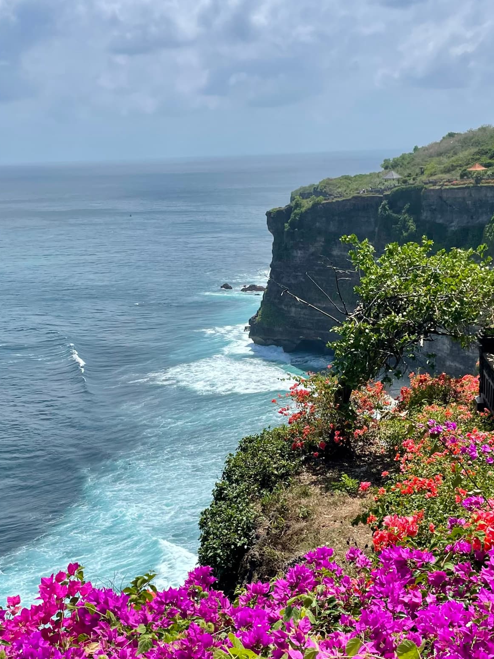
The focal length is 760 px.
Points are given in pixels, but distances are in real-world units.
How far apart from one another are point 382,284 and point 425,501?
21.2 ft

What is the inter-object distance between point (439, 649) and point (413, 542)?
91.2 inches

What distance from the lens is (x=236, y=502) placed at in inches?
439

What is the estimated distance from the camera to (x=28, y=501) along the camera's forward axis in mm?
30530

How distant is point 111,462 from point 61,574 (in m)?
32.0

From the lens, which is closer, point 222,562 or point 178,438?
point 222,562

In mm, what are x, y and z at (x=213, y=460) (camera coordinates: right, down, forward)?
(-1507, 5879, 33631)

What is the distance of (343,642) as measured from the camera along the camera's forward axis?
8.57 feet

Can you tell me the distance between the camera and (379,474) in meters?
10.6

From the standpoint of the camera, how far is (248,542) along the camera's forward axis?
9.94m

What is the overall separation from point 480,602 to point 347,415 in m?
9.02

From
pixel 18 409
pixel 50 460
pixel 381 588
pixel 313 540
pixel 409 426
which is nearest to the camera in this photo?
pixel 381 588

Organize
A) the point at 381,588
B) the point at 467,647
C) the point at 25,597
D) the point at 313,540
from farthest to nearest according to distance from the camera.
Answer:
1. the point at 25,597
2. the point at 313,540
3. the point at 381,588
4. the point at 467,647

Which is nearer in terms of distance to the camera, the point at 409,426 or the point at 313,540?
the point at 313,540

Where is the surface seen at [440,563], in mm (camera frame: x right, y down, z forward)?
(954, 1154, 3654)

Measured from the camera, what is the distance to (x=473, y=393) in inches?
488

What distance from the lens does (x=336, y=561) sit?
4961mm

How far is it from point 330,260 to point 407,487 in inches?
2651

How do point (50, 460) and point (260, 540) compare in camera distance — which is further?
point (50, 460)

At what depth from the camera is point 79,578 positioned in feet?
11.3

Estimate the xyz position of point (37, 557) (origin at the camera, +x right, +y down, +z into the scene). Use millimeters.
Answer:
(-6938, 7558, 24841)

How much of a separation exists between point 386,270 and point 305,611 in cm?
1021

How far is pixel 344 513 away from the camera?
9209 mm
